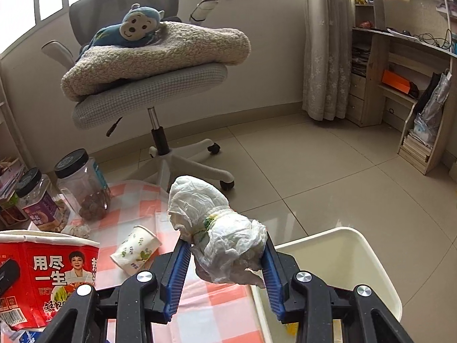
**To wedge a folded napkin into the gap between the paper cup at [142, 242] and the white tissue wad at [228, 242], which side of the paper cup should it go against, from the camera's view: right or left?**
right

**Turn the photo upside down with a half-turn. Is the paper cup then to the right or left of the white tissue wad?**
right

